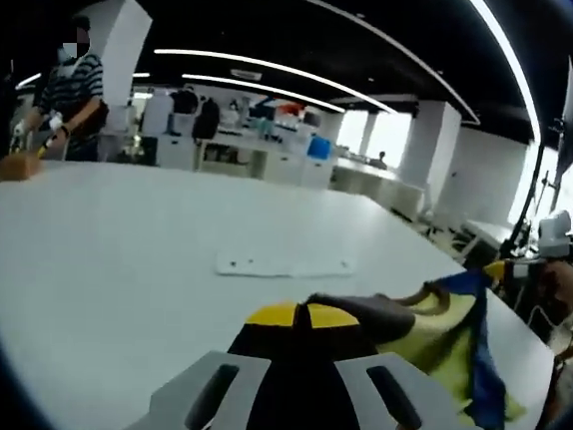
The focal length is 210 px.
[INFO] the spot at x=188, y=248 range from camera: 13.8 in.
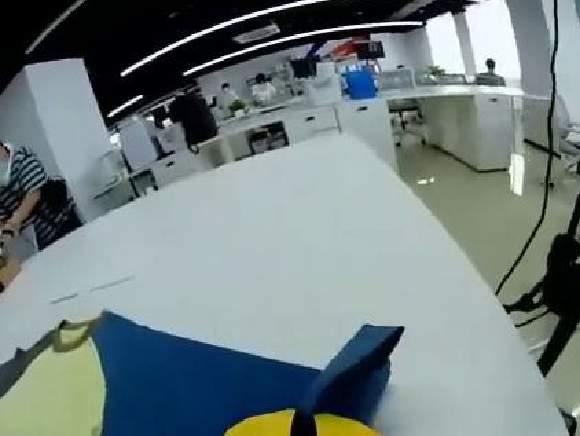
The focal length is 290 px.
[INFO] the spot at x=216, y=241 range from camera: 15.5 in.
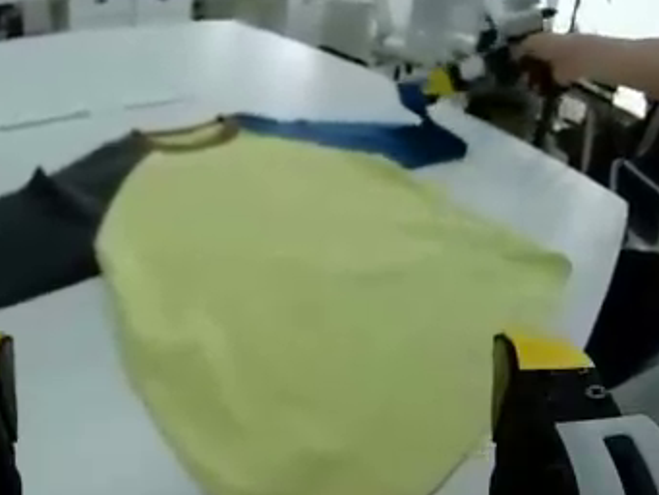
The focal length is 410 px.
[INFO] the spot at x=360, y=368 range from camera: 9.8 in.
